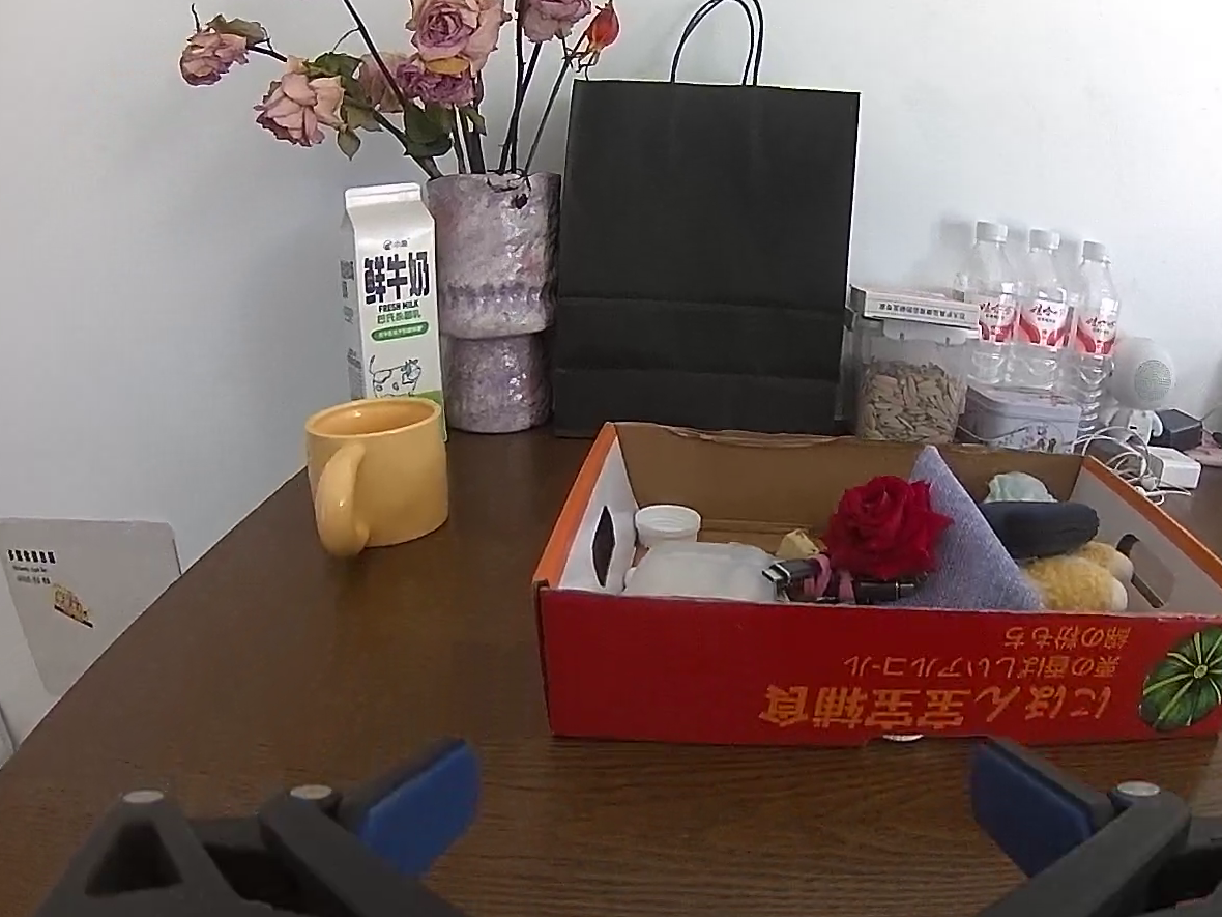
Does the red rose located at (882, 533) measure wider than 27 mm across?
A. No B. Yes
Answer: B.
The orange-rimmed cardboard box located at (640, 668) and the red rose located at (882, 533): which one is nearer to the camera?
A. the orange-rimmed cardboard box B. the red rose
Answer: A.
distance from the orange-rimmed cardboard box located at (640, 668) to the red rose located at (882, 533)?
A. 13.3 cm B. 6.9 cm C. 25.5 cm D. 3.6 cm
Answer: A.
